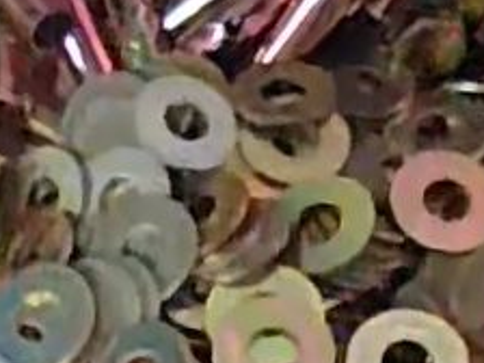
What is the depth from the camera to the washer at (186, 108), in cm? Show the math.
Edge pixels: (133, 123), (237, 123)
Physical size across the view ≈ 2.3 cm
Size in pixels = 237 - 133 = 104 px
Focal length ≈ 1340 px
Depth = focal length · physical size / size in pixels = 1340 · 2.3 / 104 = 29.6 cm
